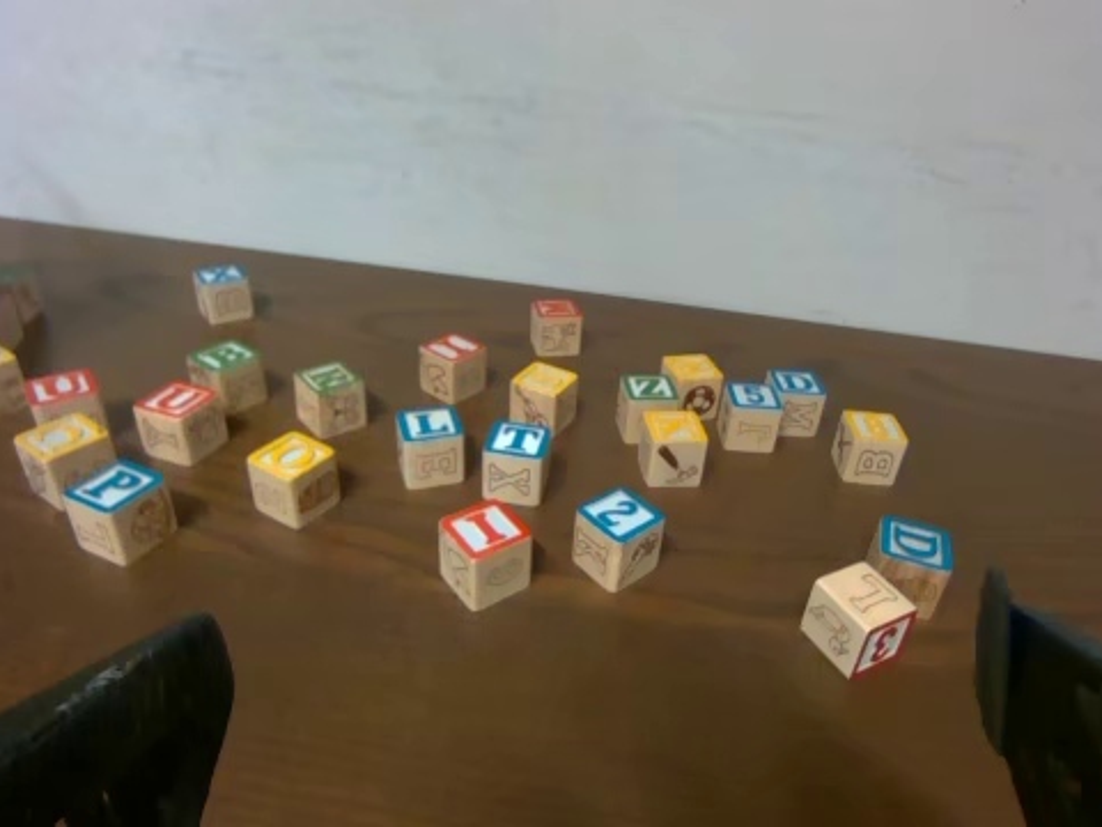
Input: Check whether the width of the cube at pixel (862, 612) is under 8.2 cm.
Output: yep
